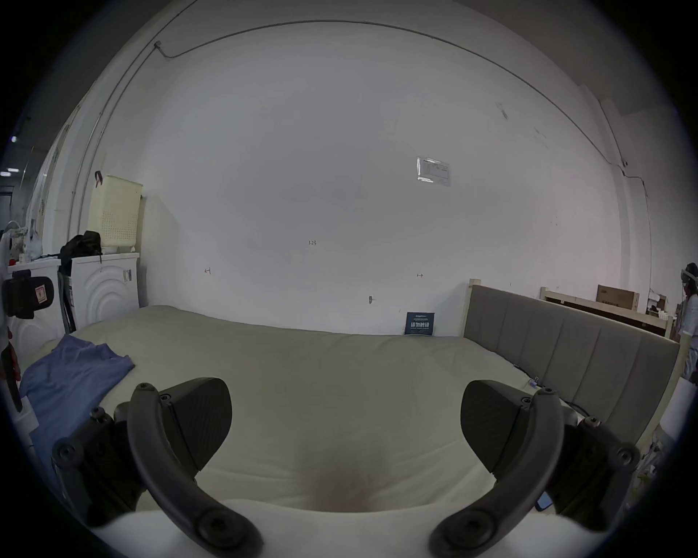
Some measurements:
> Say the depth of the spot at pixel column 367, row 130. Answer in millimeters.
1017 millimetres
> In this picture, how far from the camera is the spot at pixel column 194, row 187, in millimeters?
982 millimetres
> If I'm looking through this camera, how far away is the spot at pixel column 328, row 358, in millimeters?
762 millimetres
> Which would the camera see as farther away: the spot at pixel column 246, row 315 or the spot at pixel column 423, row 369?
the spot at pixel column 246, row 315
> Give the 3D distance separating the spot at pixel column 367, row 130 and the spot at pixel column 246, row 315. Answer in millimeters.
1299 millimetres
